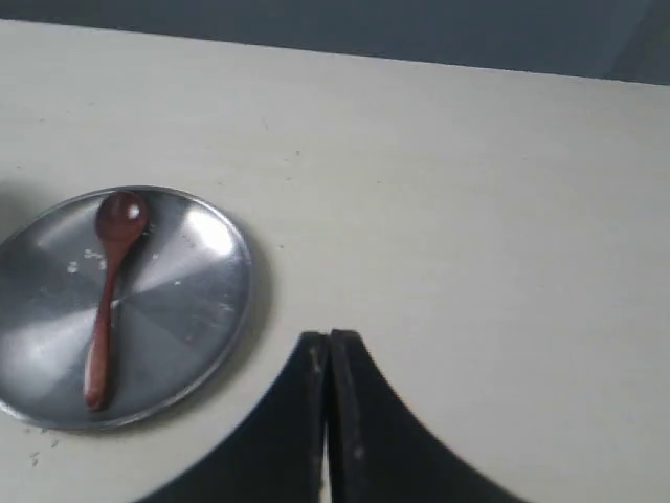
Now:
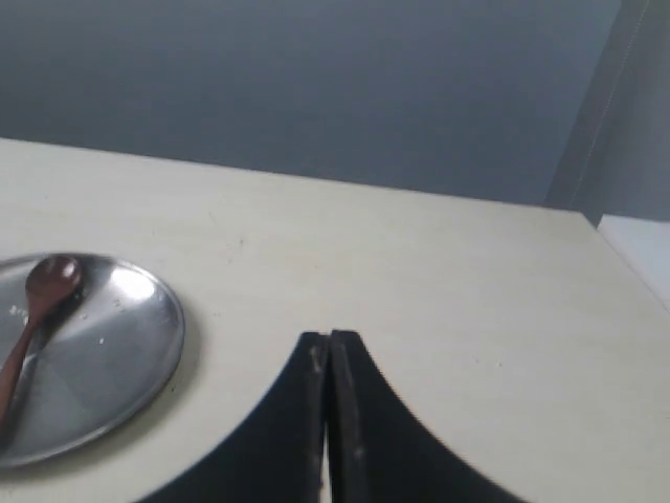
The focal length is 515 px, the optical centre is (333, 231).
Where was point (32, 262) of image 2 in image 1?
[96, 201]
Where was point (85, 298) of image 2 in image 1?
[154, 233]
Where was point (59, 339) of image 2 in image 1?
[137, 279]
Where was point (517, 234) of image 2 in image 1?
[594, 121]
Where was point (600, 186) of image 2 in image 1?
out of view
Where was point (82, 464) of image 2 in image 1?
[182, 411]
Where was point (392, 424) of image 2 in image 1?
on the gripper
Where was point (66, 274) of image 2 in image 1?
[132, 215]
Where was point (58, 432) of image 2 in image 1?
[156, 382]
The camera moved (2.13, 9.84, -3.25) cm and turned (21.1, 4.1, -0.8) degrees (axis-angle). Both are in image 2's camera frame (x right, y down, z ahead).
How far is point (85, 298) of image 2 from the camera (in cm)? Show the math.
Same point in image 1: (154, 233)
Lens distortion: small
Without the rotation = (154, 233) rotated by (-21.1, -4.1, 0.8) degrees = (95, 432)
Shift in y = 432 - 298 = 134 px
Pixels from centre = 432 - 231 = 201 px
Depth = (focal length * move down - pixels from centre * move ahead) / shift = (515 * 9.84 - 201 * (-3.25)) / 134 = (5067.6 - (-653.25)) / 134 = 5720.85 / 134 = 42.7 cm
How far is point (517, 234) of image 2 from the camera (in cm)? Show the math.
Same point in image 1: (594, 121)
Lens distortion: small
Without the rotation = (594, 121) rotated by (-21.1, -4.1, 0.8) degrees = (547, 317)
Shift in y = 317 - 234 = 83 px
Pixels from centre = 317 - 231 = 86 px
Depth = (focal length * move down - pixels from centre * move ahead) / shift = (515 * 9.84 - 86 * (-3.25)) / 83 = (5067.6 - (-279.5)) / 83 = 5347.1 / 83 = 64.4 cm
